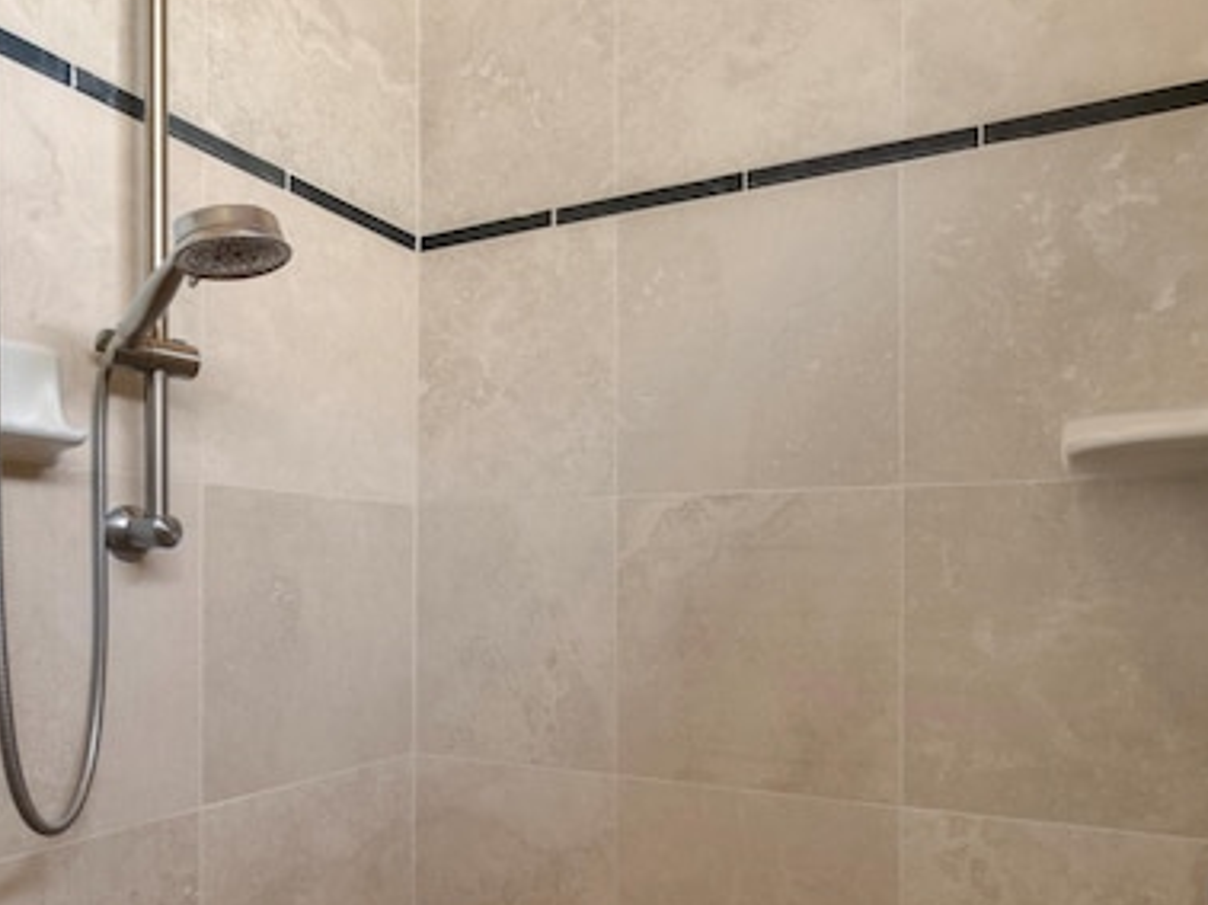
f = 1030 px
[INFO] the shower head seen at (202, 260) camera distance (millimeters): 766
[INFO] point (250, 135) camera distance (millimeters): 1025
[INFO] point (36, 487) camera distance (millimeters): 841
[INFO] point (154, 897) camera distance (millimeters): 941
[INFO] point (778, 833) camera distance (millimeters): 1057
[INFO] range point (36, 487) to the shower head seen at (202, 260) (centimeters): 24
